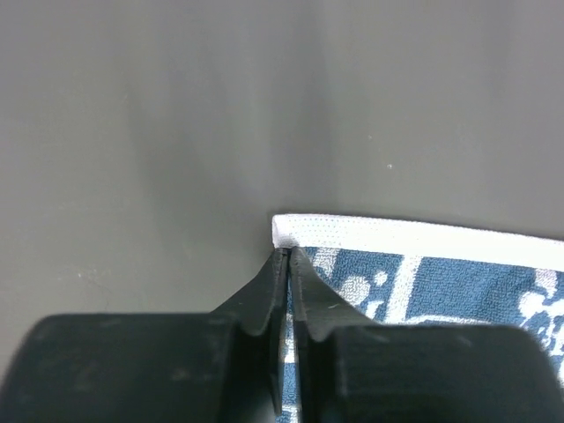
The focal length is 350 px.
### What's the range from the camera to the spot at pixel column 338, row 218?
about 14.4 cm

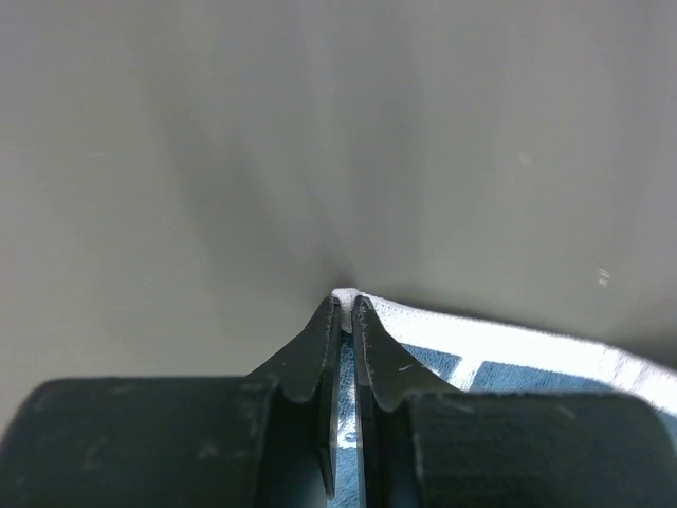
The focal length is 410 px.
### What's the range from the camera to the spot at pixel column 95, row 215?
about 13.2 cm

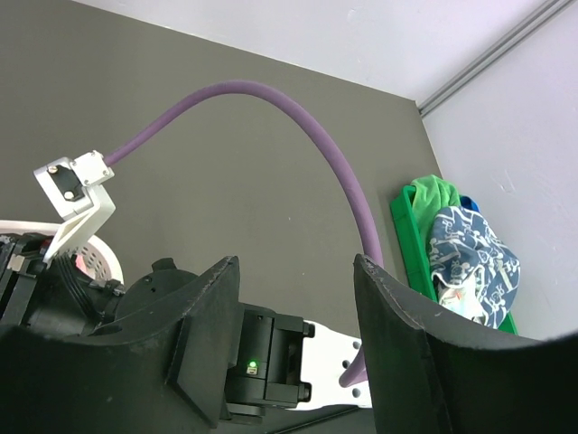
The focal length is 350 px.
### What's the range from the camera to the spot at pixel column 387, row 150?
about 89.6 cm

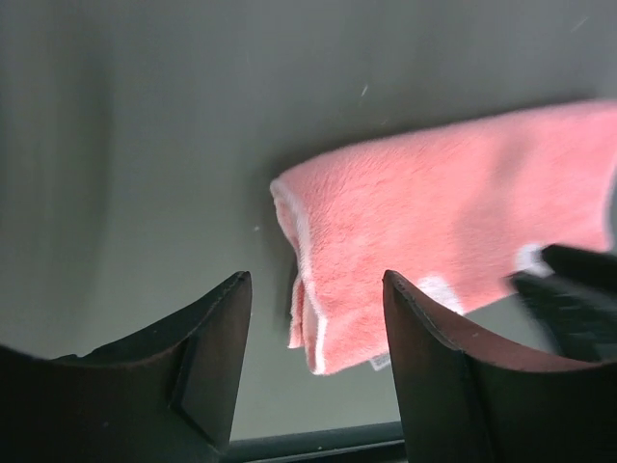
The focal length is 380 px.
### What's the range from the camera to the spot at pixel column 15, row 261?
about 16.5 cm

